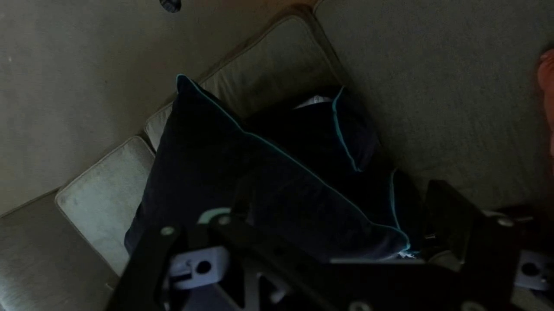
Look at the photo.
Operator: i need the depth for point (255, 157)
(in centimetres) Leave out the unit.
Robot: 48.2
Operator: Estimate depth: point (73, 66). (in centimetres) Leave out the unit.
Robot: 157.3
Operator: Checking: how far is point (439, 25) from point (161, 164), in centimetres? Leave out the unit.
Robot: 51.1
